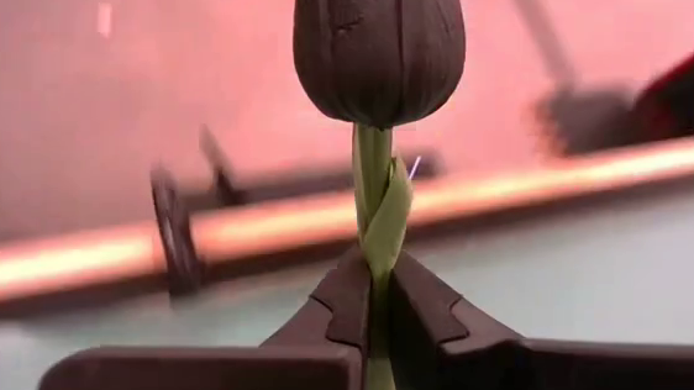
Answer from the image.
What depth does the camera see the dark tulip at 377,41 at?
0.076 m, roughly.
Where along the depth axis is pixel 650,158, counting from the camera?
0.323 m, roughly.
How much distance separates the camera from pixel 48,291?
Roughly 0.218 m from the viewpoint.
